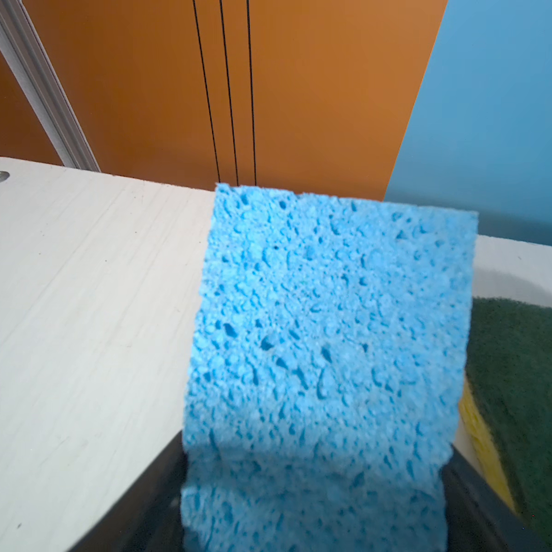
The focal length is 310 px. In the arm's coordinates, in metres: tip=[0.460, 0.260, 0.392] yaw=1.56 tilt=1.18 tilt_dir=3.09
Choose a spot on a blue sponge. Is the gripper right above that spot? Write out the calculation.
Blue sponge: pixel (325, 388)
Going straight down, the gripper lands at: (310, 444)
Error right in the picture ≈ -0.001 m
Error up in the picture ≈ 0.002 m
Picture right, in the arm's axes = (cos(yaw), sin(yaw)) = (cos(1.56), sin(1.56)) = (0.011, 1.000)
Picture up, in the arm's axes = (-sin(yaw), cos(yaw)) = (-1.000, 0.011)
Move = error right · picture right + error up · picture up = -0.001 · (0.011, 1.000) + 0.002 · (-1.000, 0.011) = (-0.002, -0.001) m
New position = tip + move = (0.460, 0.260) + (-0.002, -0.001) = (0.458, 0.259) m
Length of the move = √((-0.002)² + (-0.001)²) = 0.002 m
Lined up (within 0.02 m)? 0.002 < 0.02, so yes
